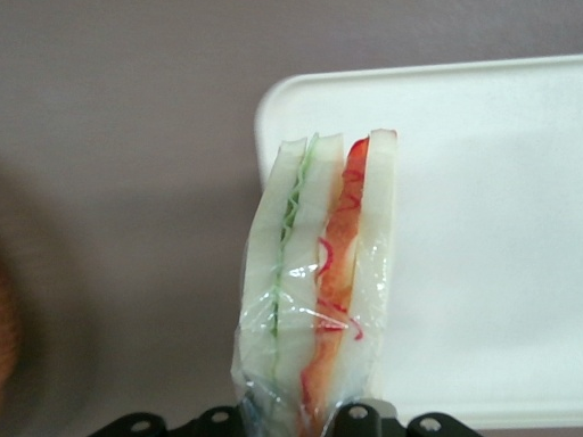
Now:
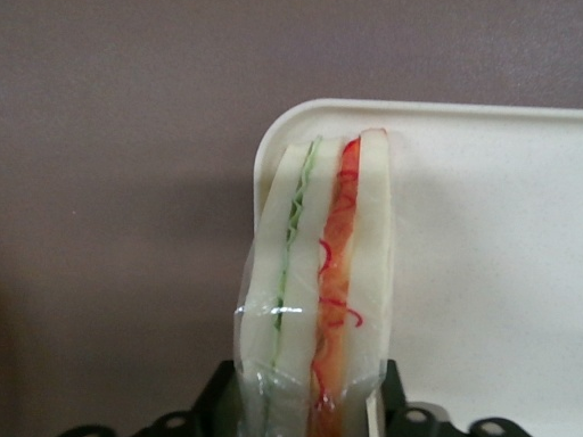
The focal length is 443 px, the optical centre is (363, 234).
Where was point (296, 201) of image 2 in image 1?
moved
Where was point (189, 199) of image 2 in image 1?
[210, 163]
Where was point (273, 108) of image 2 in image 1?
[264, 90]
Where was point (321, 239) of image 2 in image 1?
moved
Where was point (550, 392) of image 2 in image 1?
[479, 262]
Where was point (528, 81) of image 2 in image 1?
[435, 52]
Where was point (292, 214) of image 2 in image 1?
moved
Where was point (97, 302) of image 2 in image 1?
[147, 251]
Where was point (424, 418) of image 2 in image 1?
on the gripper
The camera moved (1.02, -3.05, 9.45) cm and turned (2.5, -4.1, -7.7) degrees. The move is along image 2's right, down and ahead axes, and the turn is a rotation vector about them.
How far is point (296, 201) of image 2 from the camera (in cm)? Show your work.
Same point in image 1: it moved, so can't triangulate
Estimated depth ~ 15.4 cm
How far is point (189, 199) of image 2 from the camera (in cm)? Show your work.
Same point in image 1: (210, 163)
Lens distortion: small
With the camera's turn undone = (210, 163) rotated by (-2.5, 4.1, 7.7) degrees = (255, 167)
Shift in x = 255 - 189 = 66 px
Pixels from centre = 255 - 363 = -108 px
Depth = (focal length * move right - pixels from centre * move ahead) / shift = (443 * 1.02 - (-108) * 9.45) / 66 = (451.86 - (-1020.6)) / 66 = 1472.46 / 66 = 22.3 cm
